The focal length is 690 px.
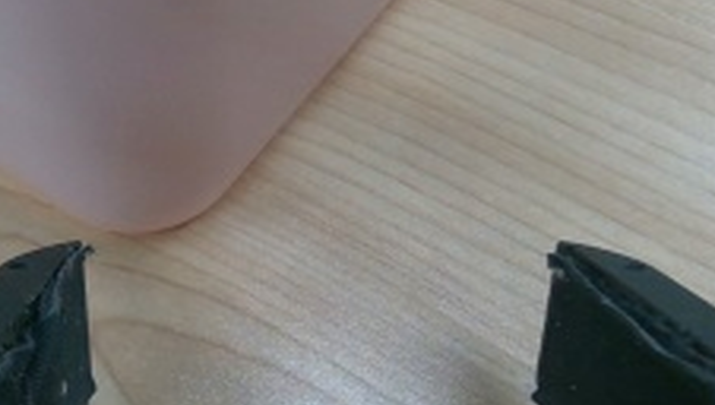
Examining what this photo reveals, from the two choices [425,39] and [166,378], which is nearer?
[166,378]

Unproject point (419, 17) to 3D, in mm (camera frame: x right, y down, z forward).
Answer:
(13, -42, 162)

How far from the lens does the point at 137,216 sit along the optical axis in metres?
0.117

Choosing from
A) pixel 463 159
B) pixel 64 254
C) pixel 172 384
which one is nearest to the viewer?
pixel 64 254

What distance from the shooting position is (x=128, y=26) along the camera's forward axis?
0.283 ft

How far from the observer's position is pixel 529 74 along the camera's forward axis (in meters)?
0.157

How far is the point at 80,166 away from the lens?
0.106 meters

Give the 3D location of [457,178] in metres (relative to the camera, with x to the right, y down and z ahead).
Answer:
(0.019, -0.005, 0.140)

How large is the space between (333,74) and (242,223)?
0.136ft

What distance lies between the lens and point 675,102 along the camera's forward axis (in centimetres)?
15.7

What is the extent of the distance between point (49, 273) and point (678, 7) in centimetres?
15.4

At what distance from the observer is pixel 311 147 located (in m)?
0.140

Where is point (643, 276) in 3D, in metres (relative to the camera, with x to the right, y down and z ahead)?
(0.033, 0.009, 0.086)

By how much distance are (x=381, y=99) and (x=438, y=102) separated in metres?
0.012

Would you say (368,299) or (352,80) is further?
(352,80)

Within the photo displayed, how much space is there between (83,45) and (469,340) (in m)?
0.079

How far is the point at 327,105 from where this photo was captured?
0.146 metres

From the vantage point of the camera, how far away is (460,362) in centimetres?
12.0

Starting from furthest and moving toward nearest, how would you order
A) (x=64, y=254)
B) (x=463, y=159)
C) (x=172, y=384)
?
(x=463, y=159)
(x=172, y=384)
(x=64, y=254)

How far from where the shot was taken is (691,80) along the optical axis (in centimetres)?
16.1

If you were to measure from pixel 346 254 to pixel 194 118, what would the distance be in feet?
0.130

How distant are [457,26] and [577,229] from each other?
5.5 cm

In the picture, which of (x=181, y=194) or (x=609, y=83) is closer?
(x=181, y=194)
